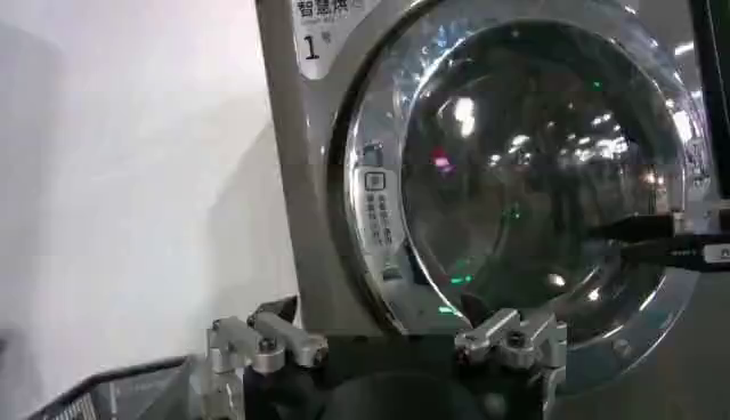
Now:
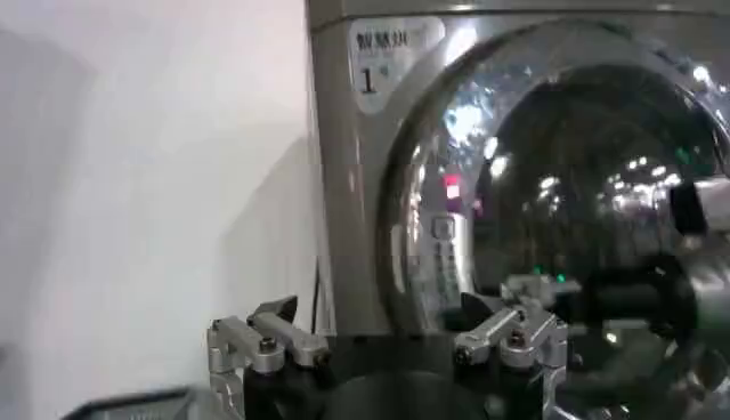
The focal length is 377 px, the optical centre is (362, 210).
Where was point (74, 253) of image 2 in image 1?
[66, 238]
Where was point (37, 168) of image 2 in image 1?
[19, 158]
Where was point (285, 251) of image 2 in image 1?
[270, 224]
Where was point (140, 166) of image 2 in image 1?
[121, 149]
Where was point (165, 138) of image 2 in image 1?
[143, 121]
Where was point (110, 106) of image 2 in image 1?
[85, 92]
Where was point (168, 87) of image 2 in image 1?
[141, 69]
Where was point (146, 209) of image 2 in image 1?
[131, 191]
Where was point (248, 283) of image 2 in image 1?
[235, 257]
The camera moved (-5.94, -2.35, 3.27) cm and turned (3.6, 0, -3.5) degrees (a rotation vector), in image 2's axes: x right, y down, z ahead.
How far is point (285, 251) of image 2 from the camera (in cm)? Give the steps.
Match in image 1: (270, 224)
Lens distortion: small
Corrected for the turn = (270, 224) rotated by (-3.6, 0, 3.5) degrees = (268, 242)
Shift in x = 268 - 285 = -17 px
Pixels from centre = 268 - 362 = -94 px
Depth = (focal length * move right - pixels from centre * move ahead) / shift = (377 * (-5.94) - (-94) * 3.27) / (-17) = (-2239.38 - (-307.38)) / (-17) = -1932 / (-17) = 113.6 cm
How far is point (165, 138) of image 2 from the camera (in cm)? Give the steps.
Match in image 1: (143, 121)
Lens distortion: small
Corrected for the turn = (143, 121) rotated by (-3.6, 0, 3.5) degrees = (151, 133)
Shift in x = 151 - 165 = -14 px
Pixels from centre = 151 - 362 = -211 px
Depth = (focal length * move right - pixels from centre * move ahead) / shift = (377 * (-5.94) - (-211) * 3.27) / (-14) = (-2239.38 - (-689.97)) / (-14) = -1549.41 / (-14) = 110.7 cm
